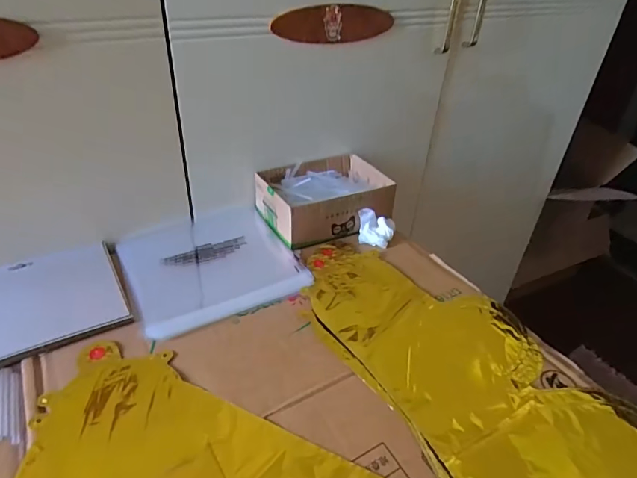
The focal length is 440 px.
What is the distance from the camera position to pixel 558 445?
0.414 meters

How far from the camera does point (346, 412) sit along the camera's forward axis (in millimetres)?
430

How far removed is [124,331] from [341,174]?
421 mm

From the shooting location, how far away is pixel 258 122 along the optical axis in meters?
0.789

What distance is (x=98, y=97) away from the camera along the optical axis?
0.610m

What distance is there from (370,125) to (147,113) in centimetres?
37.5

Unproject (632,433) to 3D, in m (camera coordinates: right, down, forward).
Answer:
(0.305, 0.189, 0.430)

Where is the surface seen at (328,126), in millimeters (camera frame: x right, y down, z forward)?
(18, -204, 804)

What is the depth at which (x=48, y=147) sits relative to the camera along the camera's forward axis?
22.66 inches

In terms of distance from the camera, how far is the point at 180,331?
1.670ft

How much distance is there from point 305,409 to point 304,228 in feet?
0.897

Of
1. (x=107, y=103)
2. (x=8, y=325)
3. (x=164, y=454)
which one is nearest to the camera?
(x=164, y=454)

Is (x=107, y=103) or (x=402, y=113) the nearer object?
(x=107, y=103)

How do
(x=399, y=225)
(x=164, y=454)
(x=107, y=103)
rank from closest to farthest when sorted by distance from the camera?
(x=164, y=454) < (x=107, y=103) < (x=399, y=225)

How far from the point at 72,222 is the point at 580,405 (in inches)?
25.74

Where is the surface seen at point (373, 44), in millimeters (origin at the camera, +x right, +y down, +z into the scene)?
(93, -327, 744)

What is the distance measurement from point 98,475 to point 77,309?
0.966 feet

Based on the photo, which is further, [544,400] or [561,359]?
[561,359]

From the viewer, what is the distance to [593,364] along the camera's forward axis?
31.69 inches

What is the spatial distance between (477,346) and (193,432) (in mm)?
321

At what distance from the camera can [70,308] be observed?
601 millimetres

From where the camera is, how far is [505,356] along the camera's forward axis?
1.645 feet

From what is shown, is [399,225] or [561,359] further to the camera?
[399,225]
